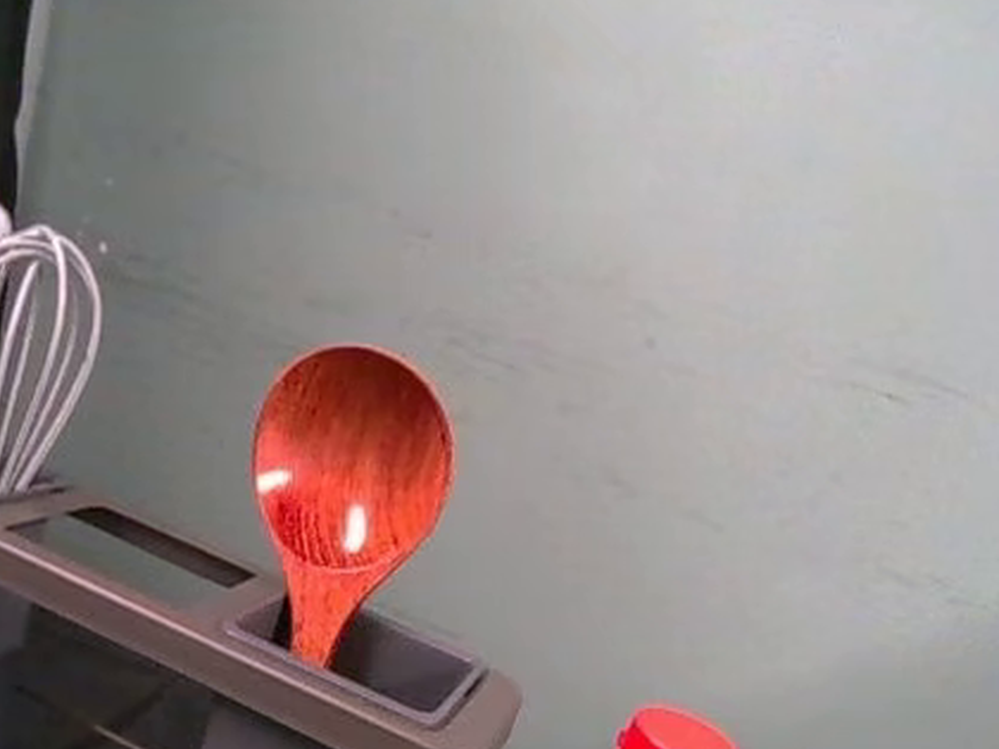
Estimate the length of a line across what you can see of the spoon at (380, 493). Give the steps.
Physical span ~ 5.6 cm
Edge pixels: (265, 519), (450, 478)
Span in pixels = sqrt((450 - 265)**2 + (519 - 478)**2) = 189 px
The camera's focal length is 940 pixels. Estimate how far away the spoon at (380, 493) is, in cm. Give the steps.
Depth = focal length * physical span / span in pixels = 940 * 5.6 / 189 = 27.9 cm
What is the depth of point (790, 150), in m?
0.696
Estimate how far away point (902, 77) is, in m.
0.666
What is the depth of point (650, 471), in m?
0.773
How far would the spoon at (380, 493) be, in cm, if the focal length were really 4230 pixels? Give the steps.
Depth = focal length * physical span / span in pixels = 4230 * 5.6 / 189 = 125.3 cm
